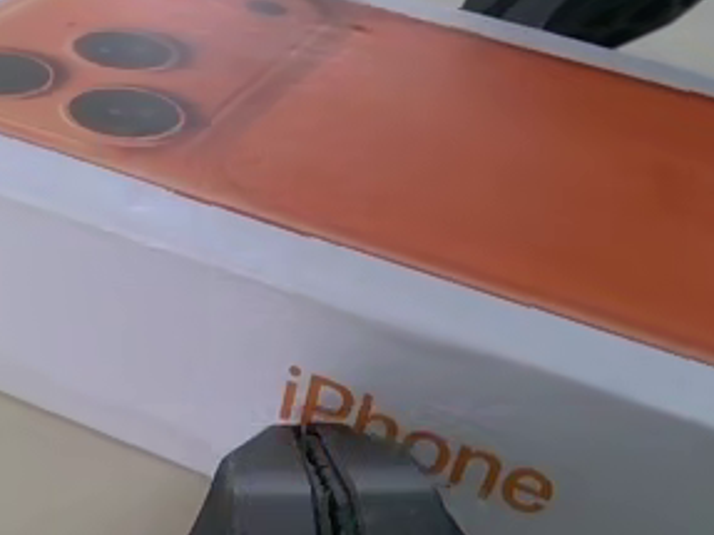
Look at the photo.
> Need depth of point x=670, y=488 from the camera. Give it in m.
0.094 metres.
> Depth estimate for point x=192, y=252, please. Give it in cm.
9.7 centimetres or so.
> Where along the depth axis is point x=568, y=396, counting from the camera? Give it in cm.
Roughly 9.2 centimetres from the viewpoint.
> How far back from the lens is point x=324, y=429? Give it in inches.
The camera is 3.8 inches from point x=324, y=429.
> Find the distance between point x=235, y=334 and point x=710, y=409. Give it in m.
It's about 0.045 metres.
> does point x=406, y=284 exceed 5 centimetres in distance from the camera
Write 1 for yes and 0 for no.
1
